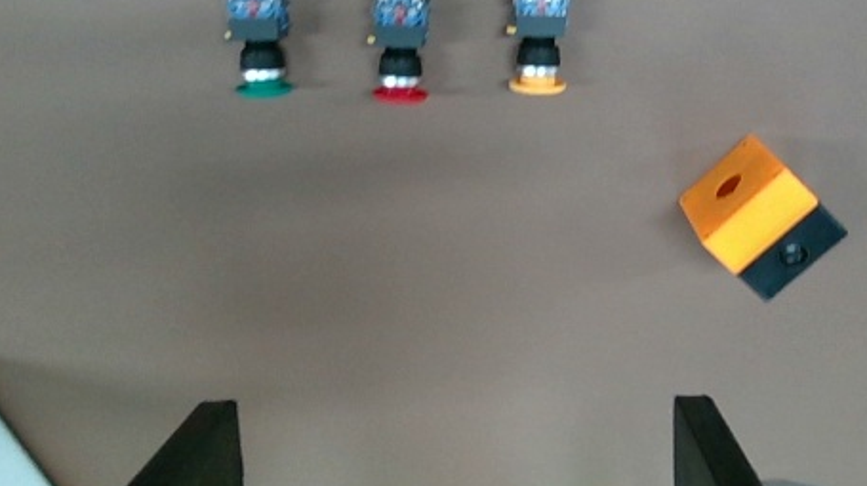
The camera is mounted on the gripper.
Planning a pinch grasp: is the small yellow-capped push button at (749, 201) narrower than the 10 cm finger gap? Yes.
